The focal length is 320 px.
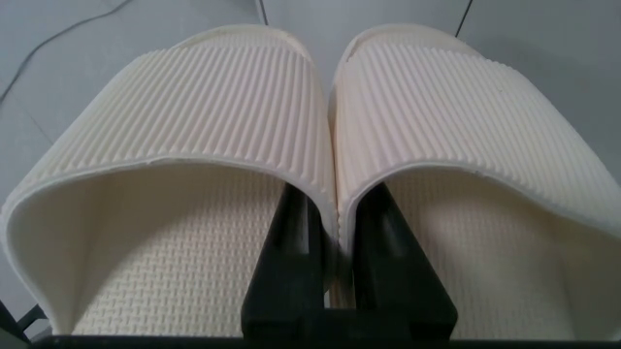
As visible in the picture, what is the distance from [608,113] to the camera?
30.2cm

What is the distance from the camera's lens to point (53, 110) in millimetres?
868

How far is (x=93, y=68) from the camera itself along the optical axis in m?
0.915

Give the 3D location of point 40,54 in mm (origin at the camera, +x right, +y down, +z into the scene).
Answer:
(-812, -364, 964)

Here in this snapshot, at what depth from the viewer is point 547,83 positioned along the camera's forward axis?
0.325 meters

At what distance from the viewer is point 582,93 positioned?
0.315 m

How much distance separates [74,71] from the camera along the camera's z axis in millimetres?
921

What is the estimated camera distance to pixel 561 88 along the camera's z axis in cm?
32.1

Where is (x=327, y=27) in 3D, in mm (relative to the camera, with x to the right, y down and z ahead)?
(23, -168, 363)

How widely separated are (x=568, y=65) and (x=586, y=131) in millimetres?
82

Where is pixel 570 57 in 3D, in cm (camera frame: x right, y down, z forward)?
(28.1, -12.4, 33.5)

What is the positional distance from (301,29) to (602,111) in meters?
0.334

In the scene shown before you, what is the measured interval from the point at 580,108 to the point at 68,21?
1.319m

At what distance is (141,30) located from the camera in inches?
37.51

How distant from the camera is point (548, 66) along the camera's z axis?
33.4cm

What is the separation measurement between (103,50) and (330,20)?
884mm

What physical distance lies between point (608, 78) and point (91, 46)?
1184 millimetres
